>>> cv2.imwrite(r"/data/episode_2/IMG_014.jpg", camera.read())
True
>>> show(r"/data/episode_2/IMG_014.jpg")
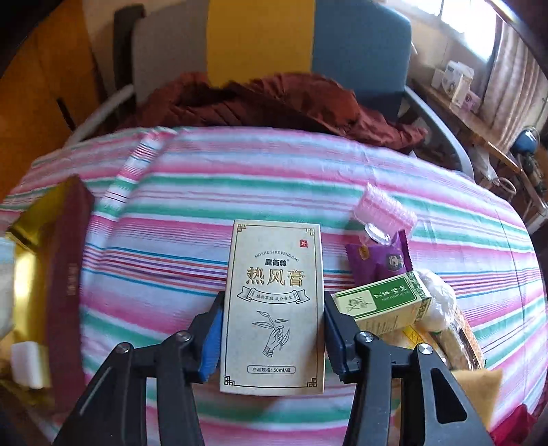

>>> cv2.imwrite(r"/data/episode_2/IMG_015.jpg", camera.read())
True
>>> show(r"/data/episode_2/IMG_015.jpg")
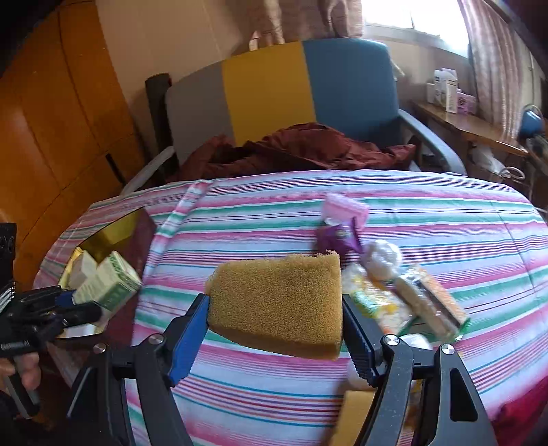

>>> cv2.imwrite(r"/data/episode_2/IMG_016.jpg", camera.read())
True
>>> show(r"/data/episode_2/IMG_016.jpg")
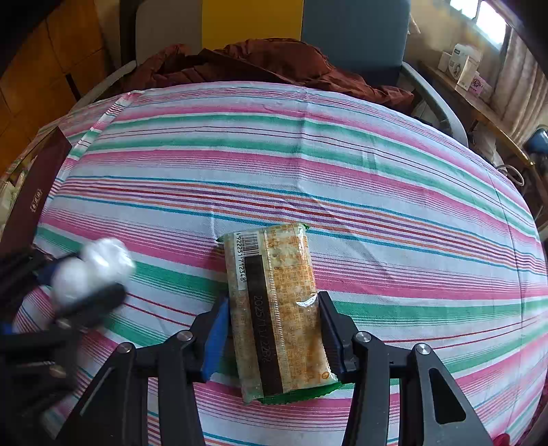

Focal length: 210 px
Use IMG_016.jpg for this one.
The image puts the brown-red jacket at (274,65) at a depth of 29.4 centimeters.
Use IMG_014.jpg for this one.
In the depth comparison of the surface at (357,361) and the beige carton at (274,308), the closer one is the surface at (357,361).
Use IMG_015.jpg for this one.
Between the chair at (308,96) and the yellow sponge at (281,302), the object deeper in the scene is the chair.
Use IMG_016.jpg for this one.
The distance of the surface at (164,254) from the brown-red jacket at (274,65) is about 37.8 centimeters.
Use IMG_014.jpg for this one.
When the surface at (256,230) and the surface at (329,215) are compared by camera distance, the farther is the surface at (329,215).
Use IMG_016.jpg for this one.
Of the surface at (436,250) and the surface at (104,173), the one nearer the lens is the surface at (436,250).
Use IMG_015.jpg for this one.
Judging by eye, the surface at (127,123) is 108.4 centimeters from the camera.
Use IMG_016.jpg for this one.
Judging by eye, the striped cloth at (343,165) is 17.7 centimeters from the camera.
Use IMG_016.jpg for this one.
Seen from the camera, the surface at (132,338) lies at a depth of 10.9 centimeters.
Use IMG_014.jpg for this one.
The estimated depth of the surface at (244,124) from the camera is 34.9 centimeters.
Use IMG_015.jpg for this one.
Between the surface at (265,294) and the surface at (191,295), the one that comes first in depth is the surface at (265,294).
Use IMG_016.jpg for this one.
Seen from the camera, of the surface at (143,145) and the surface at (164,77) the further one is the surface at (164,77).
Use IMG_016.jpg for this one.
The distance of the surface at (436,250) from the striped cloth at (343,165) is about 11.4 centimeters.
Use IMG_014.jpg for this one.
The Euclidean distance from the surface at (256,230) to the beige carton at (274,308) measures 4.6 centimeters.
